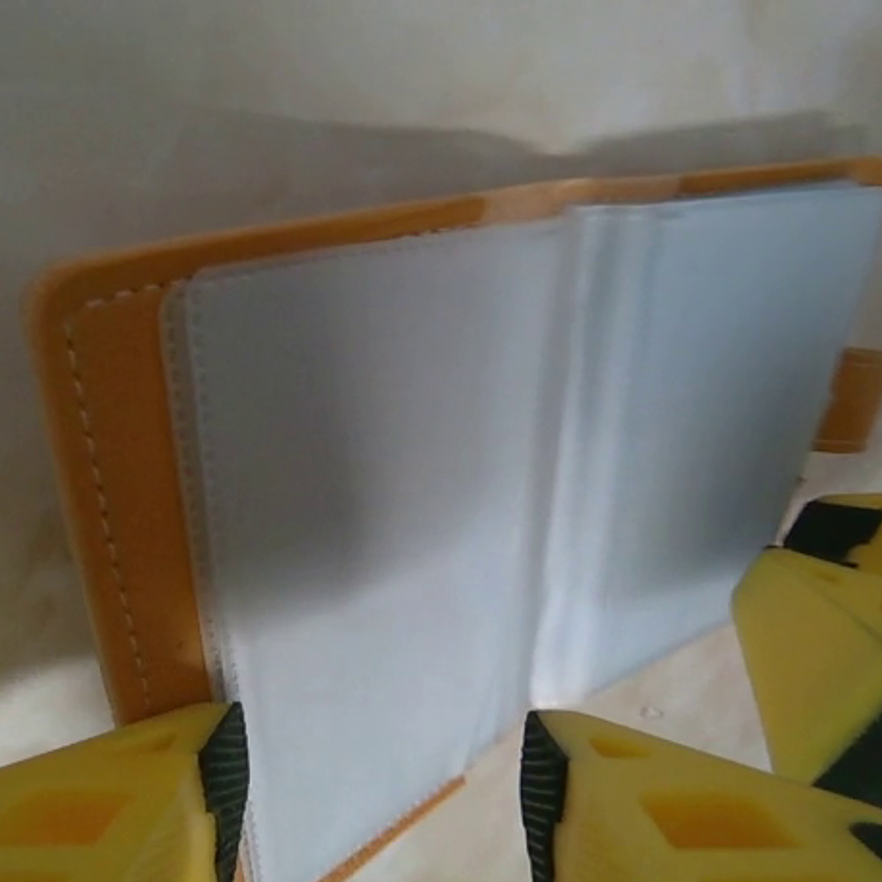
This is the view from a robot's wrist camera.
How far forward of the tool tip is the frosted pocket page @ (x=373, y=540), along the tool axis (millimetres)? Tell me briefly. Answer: The frosted pocket page @ (x=373, y=540): 20 millimeters.
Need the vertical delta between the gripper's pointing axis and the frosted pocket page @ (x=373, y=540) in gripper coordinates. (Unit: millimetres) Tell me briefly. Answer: Go 17 millimeters up.
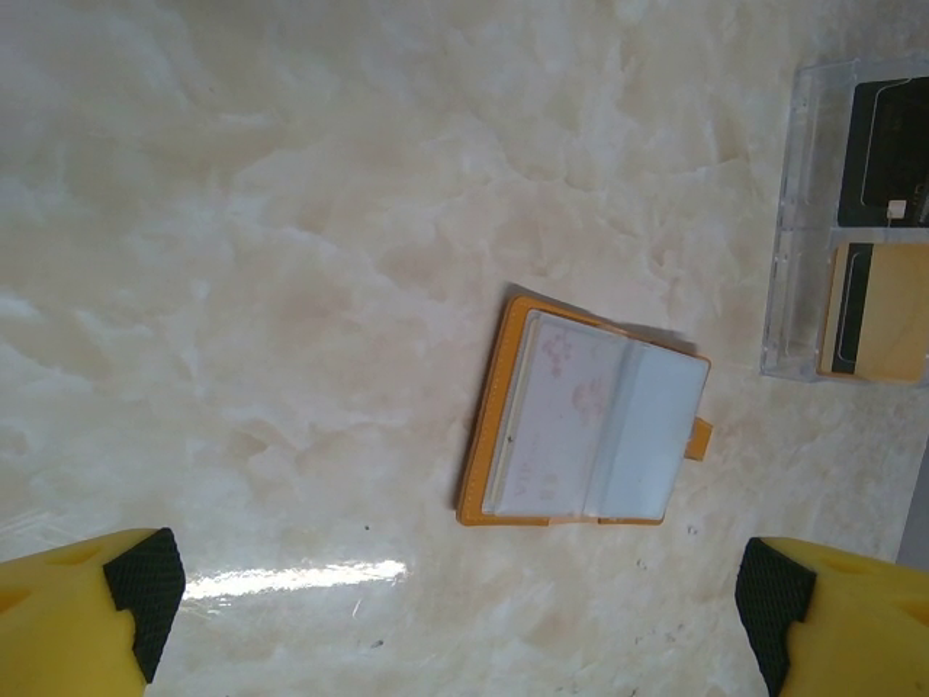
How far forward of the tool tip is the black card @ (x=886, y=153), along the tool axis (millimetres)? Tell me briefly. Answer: The black card @ (x=886, y=153): 299 millimeters.
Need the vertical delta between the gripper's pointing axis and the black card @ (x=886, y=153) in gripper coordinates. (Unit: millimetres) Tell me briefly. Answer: Go 30 millimeters up.
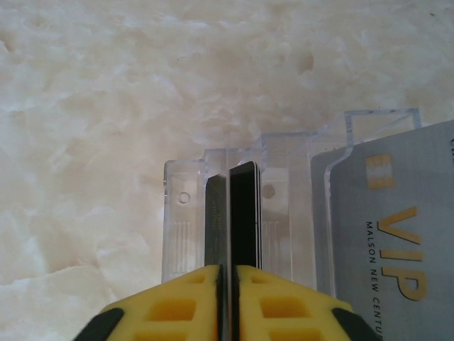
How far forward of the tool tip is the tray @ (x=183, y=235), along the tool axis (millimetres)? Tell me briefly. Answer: The tray @ (x=183, y=235): 74 millimeters.
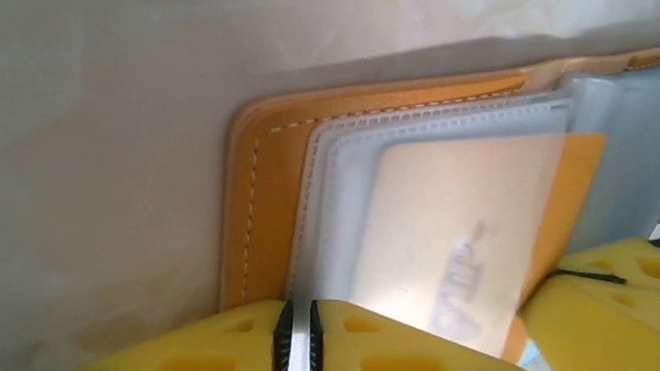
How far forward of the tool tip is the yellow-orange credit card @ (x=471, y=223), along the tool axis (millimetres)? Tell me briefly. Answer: The yellow-orange credit card @ (x=471, y=223): 20 millimeters.
